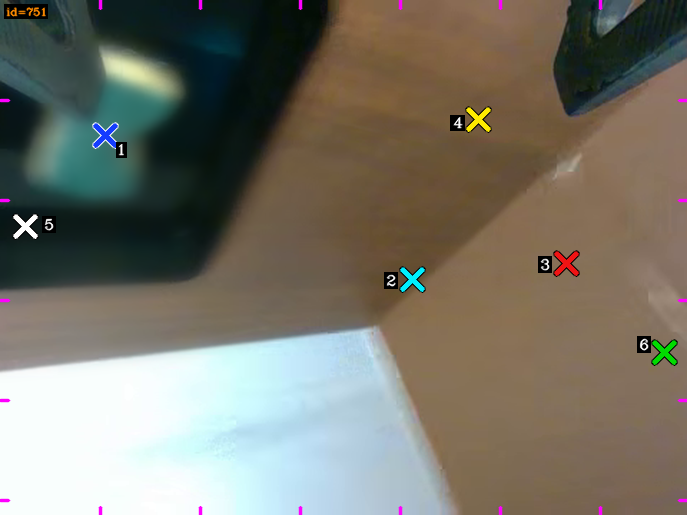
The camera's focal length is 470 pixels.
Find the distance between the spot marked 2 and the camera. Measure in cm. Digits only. 68.9
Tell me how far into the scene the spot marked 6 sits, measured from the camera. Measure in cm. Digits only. 47.2
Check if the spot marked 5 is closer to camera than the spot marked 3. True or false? True.
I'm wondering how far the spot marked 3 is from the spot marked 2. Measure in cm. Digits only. 21.3
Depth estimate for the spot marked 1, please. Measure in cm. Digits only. 25.1
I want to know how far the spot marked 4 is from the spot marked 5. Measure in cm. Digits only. 37.4
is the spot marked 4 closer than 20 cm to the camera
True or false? False.
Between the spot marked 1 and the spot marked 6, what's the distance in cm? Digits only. 52.9
